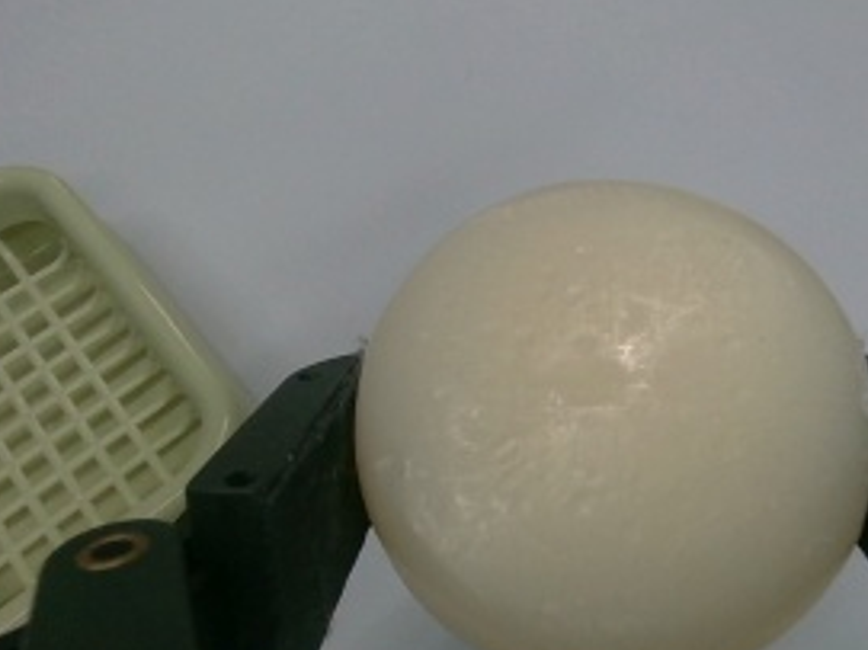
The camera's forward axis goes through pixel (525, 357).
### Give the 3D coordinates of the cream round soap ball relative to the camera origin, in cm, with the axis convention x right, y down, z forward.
0.9, 0.8, 7.1

